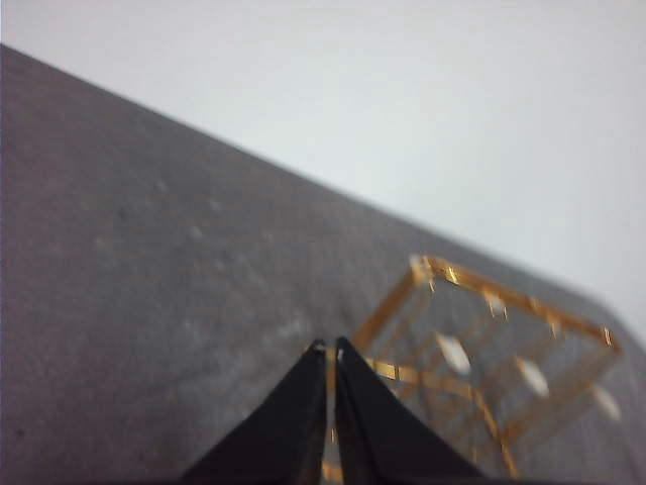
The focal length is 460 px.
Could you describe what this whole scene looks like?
A tilted, rather blurry view shows a dark grey speckled surface with a pale, plain area beyond it. An open frame with golden-brown edges stands towards the lower right, and the black tips of a gripper poke in from the bottom.

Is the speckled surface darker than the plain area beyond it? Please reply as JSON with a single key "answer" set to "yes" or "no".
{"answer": "yes"}

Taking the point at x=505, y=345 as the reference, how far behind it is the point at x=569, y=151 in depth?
14.7 cm

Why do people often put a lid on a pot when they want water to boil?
A lid keeps heat and steam in, so the water boils sooner.

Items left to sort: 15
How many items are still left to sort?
There are 15 items left to sort.

